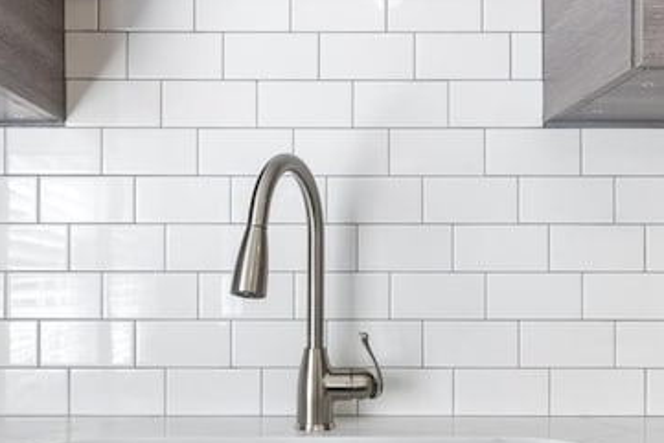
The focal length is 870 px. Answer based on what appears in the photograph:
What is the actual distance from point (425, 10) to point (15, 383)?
2.93 feet

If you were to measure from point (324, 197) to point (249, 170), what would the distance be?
0.13 meters

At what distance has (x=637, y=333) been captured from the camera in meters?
1.41

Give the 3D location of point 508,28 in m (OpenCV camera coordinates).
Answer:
(0.28, -0.31, 1.42)

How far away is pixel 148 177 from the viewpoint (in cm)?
140

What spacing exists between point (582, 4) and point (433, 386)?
617mm

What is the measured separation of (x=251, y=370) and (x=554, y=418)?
0.49 meters

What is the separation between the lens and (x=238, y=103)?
1406mm

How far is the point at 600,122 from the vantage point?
4.56 ft

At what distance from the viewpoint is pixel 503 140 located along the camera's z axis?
4.64 feet

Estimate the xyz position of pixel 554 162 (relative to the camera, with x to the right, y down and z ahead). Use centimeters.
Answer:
(36, -9, 141)

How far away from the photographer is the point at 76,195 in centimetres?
140

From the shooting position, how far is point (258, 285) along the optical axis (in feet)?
3.78

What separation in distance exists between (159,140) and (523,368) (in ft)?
2.27

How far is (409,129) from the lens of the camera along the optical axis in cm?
141

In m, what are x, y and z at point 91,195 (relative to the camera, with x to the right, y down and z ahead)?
(-0.39, -0.04, 1.40)

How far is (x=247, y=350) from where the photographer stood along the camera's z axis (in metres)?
1.39

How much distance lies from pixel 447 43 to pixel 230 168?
404mm
